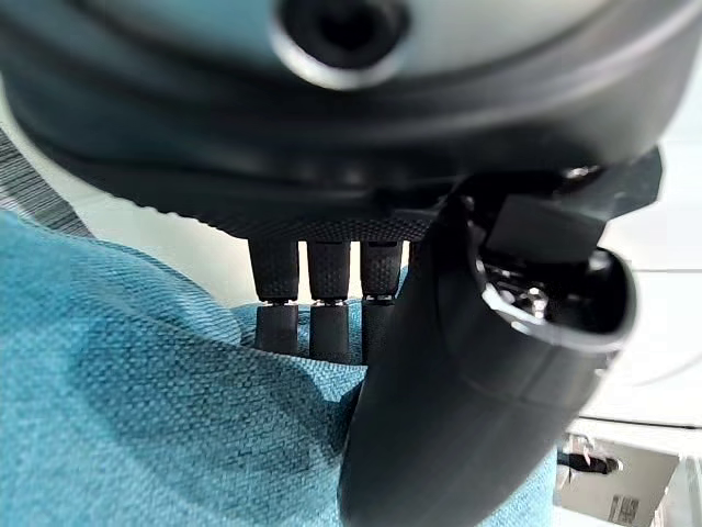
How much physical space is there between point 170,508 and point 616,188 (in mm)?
120

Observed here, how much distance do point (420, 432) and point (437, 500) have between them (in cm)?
1.9

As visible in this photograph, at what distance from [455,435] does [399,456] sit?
0.054ft

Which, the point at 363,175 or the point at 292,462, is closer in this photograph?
the point at 363,175

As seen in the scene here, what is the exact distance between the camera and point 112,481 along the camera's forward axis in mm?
76

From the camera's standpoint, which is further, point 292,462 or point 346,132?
point 292,462

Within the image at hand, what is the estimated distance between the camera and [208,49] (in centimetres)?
4.7

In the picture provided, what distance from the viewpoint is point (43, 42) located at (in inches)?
1.74

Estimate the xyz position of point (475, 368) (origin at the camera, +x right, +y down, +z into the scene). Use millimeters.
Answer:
(21, 17, 63)

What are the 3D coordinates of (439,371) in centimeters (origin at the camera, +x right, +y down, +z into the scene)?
(1.5, 1.9, 6.8)

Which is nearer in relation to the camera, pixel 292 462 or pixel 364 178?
pixel 364 178

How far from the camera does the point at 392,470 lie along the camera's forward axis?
0.265 ft

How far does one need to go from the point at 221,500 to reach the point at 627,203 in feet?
0.37

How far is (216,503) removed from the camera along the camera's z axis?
84mm

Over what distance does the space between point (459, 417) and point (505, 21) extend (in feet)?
0.22

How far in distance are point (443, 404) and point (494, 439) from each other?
0.48 inches

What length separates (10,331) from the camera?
7.0 cm

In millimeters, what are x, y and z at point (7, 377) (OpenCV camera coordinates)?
(-75, 21, 68)

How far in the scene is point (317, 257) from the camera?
12.8cm

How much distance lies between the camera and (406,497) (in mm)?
80

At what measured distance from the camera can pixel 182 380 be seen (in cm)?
8.4
